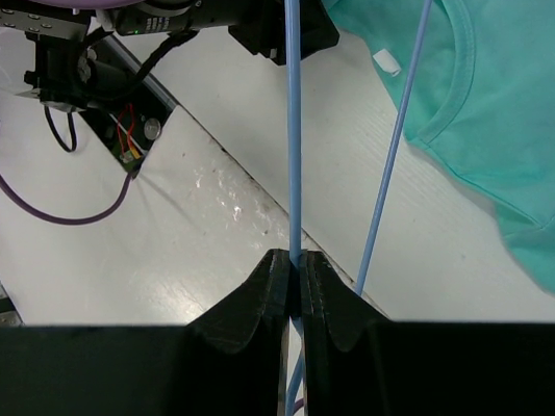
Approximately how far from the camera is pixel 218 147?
0.51 m

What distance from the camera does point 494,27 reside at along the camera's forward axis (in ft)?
0.98

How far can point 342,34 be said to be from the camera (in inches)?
16.61

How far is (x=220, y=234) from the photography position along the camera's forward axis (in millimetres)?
506

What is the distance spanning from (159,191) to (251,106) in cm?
17.8

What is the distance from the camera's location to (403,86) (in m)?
0.38

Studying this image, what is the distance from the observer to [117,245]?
0.60 m

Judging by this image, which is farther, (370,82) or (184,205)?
(184,205)

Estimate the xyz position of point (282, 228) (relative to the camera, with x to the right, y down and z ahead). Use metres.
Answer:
(0.006, 0.023, 0.461)

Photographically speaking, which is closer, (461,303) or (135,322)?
(461,303)

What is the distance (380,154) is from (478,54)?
127 millimetres

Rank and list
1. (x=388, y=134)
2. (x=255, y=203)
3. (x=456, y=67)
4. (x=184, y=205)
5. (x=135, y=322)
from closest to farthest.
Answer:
(x=456, y=67)
(x=388, y=134)
(x=255, y=203)
(x=184, y=205)
(x=135, y=322)

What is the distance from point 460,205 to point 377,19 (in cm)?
18.7

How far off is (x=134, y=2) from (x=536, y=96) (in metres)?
0.28

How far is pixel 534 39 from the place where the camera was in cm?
28.2

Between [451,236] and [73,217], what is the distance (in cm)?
55.9

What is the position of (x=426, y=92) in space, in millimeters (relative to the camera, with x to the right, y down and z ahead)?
(133, -103, 357)

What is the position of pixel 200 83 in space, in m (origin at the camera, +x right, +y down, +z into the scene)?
(-0.097, -0.158, 0.521)

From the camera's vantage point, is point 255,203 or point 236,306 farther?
point 255,203

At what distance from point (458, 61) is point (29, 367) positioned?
0.36 m

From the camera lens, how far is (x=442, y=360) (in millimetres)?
30

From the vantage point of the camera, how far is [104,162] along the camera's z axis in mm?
616

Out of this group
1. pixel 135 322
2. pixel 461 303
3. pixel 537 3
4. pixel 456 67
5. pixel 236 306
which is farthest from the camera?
pixel 135 322
